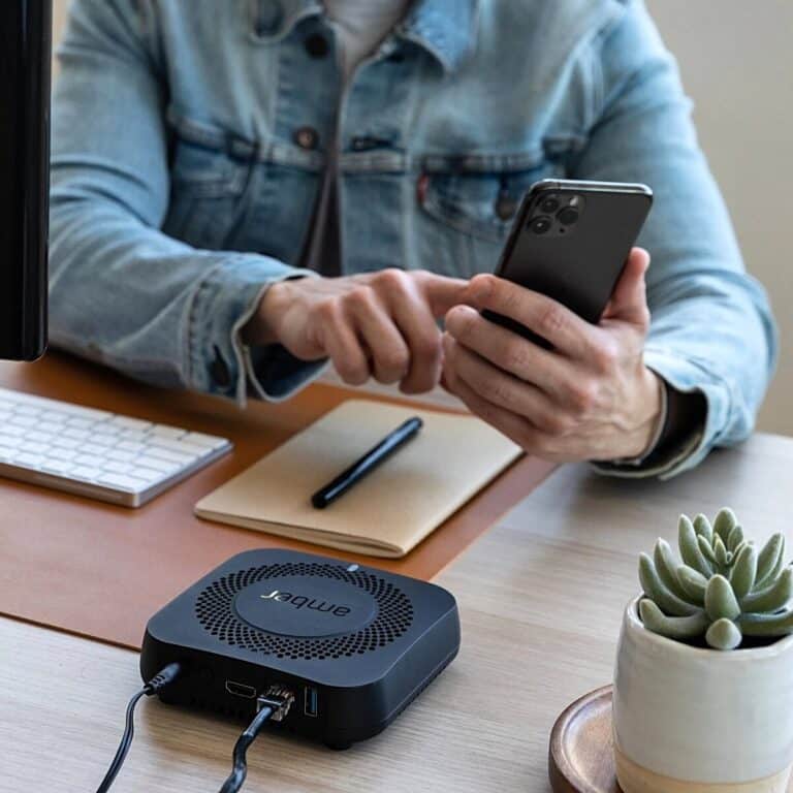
Question: How far from the camera would you say the black pen at 367,464 is?
Answer: 1302 millimetres

Question: Give me the range from the camera to the black smartphone at 573,244.
Answer: 1226 millimetres

Question: Work out how far the kraft paper notebook at 381,493 is from the camera's viewpoint.
Answer: 1270 millimetres

Question: What is the distance between the camera and the black device at 305,642?
Answer: 1023 millimetres

Question: Can you tell me whether the spot at 194,472 or the spot at 244,635 is closer to the camera?
Answer: the spot at 244,635

Question: depth from camera for the spot at 499,660
Answer: 1081 millimetres

Question: Distance of the spot at 22,149 from the lens?
Answer: 990 millimetres

